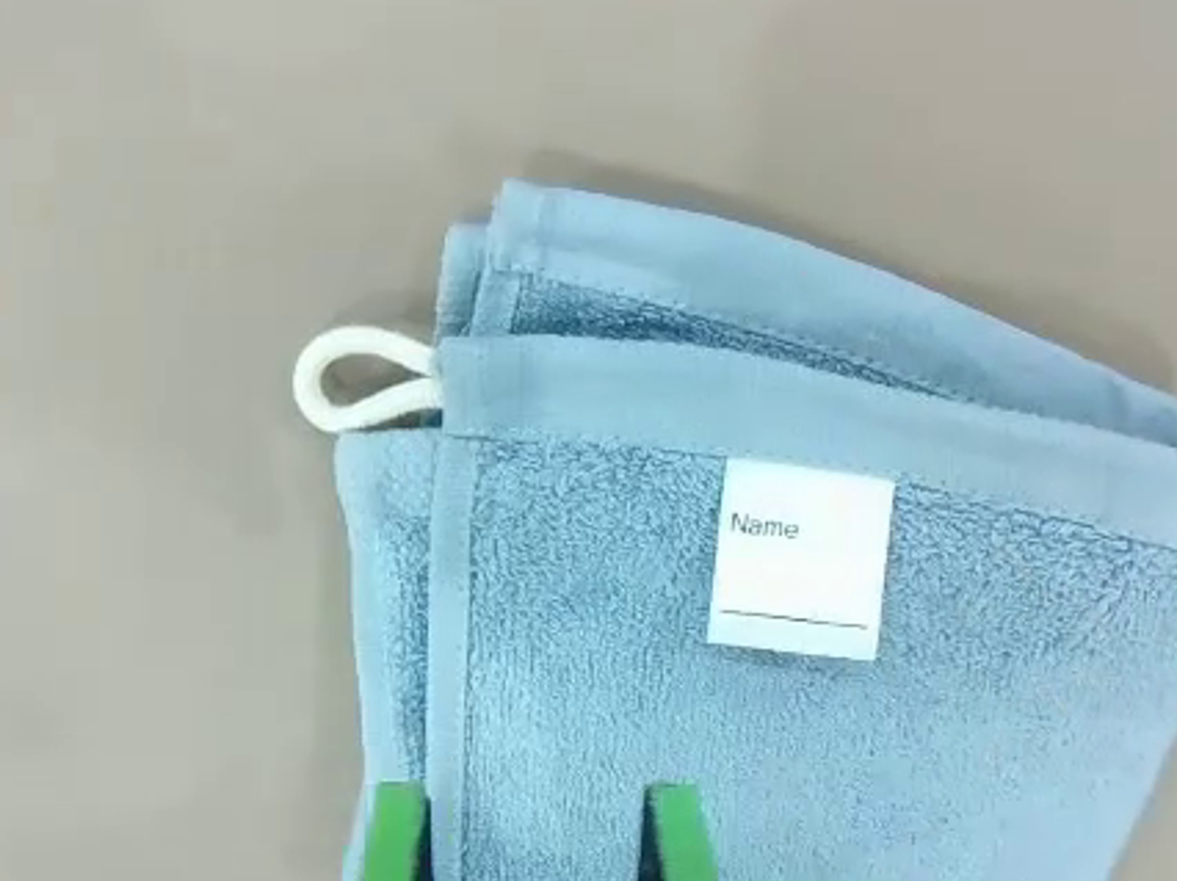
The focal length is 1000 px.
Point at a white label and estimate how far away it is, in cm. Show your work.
Location: (802, 559)
Opposite edges: (790, 651), (811, 470)
Size in pixels = sqrt((811 - 790)^2 + (651 - 470)^2) = 182 px
Physical size: about 3.5 cm
Distance = focal length * physical size / size in pixels = 1000 * 3.5 / 182 = 19.2 cm
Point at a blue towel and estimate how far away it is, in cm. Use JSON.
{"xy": [805, 702], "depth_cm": 18.4}
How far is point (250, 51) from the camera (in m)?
0.172
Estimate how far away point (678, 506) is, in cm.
18.1
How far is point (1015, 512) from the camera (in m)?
0.174
